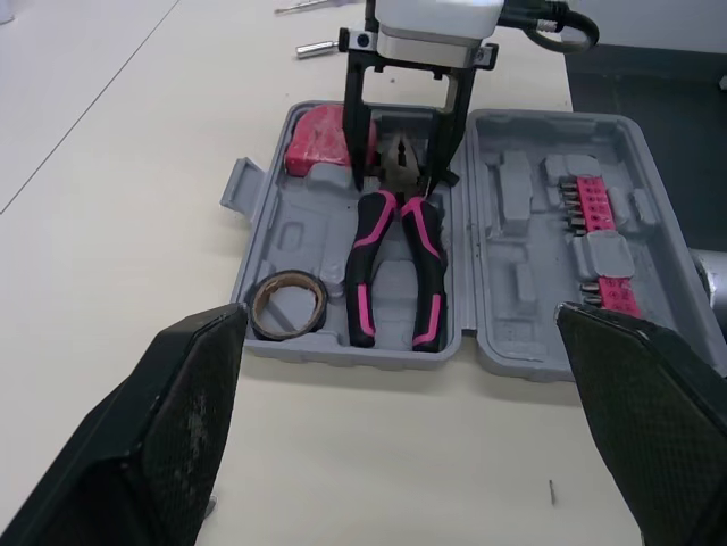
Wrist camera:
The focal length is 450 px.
> camera-to-red tape measure seen at (315,133) minus camera-to-surface at (467,497)? [meters] Return JSON.
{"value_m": 0.103}
> Does the camera see the surface at (322,511) at a greater distance than the surface at (134,254)? Return JSON.
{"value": false}
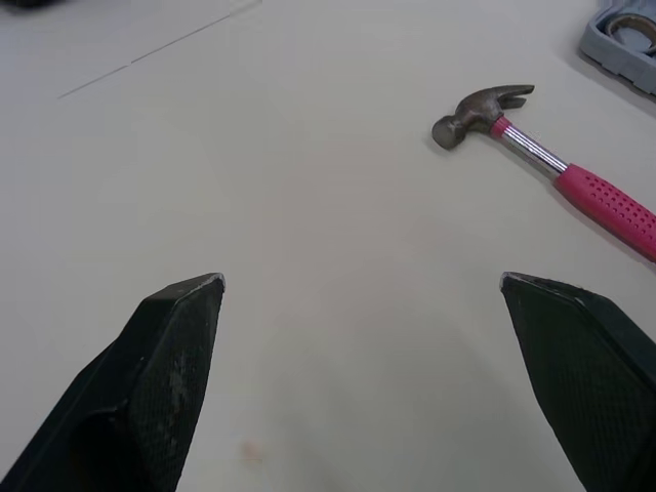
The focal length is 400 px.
> Does the camera see the surface at (617,375) at a greater distance than the hammer seen at (609,208)? Return JSON.
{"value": false}
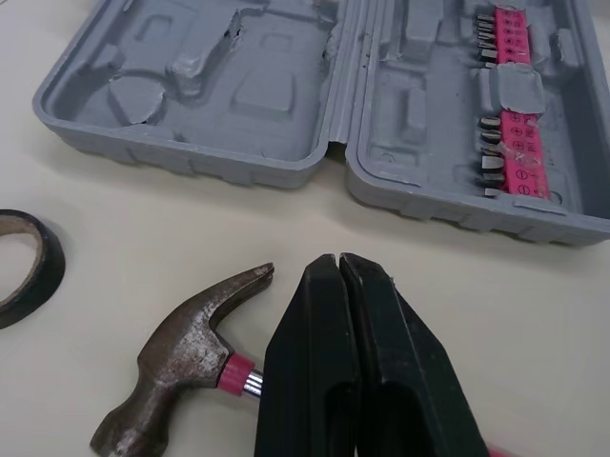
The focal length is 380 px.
> Does the camera see the open tool case seen at (238,161) at a greater distance than the hammer seen at (181,357)? Return JSON.
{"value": true}
